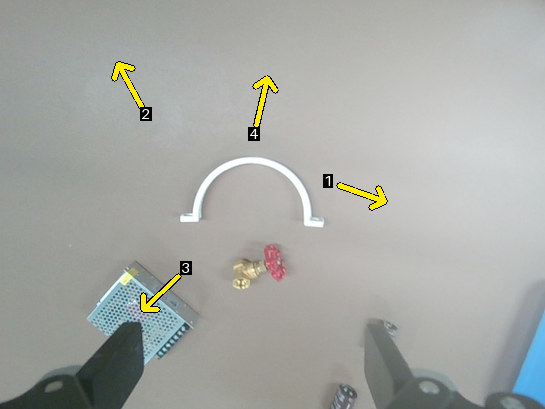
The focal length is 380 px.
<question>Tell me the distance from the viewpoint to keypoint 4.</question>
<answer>507 millimeters.</answer>
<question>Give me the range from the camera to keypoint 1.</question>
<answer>529 millimeters.</answer>
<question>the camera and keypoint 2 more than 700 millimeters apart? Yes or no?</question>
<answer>No.</answer>
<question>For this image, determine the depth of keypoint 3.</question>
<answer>541 millimeters.</answer>
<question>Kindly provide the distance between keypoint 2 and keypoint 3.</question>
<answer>343 millimeters.</answer>
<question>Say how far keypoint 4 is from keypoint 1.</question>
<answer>235 millimeters.</answer>
